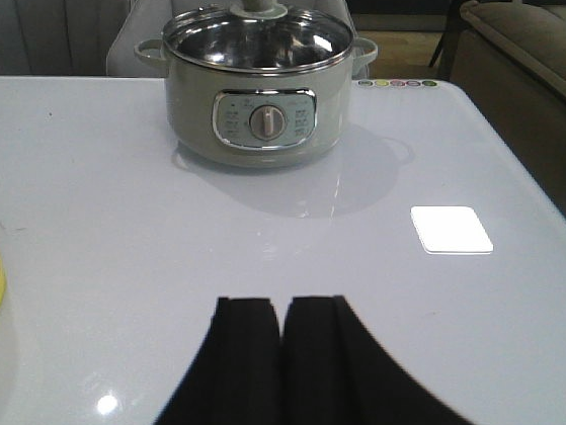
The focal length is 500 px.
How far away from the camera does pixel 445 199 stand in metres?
0.605

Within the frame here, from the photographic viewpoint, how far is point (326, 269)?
1.644 feet

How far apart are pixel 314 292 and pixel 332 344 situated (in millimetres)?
380

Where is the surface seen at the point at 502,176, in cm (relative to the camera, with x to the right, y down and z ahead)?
(28.3, -4.7, 65.1)

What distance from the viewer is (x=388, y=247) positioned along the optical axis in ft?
1.747

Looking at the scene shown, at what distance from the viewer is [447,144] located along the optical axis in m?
0.710

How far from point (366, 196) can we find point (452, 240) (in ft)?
0.366

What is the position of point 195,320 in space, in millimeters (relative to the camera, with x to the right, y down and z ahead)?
(-77, 95, 444)

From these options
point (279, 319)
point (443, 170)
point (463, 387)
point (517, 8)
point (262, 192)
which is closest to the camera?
point (463, 387)

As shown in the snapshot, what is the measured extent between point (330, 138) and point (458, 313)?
0.867 ft

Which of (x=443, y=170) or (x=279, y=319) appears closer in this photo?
(x=279, y=319)

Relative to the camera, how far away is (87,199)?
0.575 metres

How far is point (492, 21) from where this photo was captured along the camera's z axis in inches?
58.66

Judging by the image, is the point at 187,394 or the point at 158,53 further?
the point at 158,53

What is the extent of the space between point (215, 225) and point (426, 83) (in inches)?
20.36

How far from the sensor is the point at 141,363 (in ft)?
1.345

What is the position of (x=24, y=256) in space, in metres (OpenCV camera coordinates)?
(-0.258, 0.044, 0.501)

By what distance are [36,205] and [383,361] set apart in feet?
1.828

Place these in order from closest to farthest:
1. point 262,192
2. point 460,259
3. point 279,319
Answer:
point 279,319
point 460,259
point 262,192

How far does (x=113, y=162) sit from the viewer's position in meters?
0.639

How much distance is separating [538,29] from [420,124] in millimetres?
832

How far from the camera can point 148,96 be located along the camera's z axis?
78.5 centimetres

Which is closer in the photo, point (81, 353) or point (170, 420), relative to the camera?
point (170, 420)
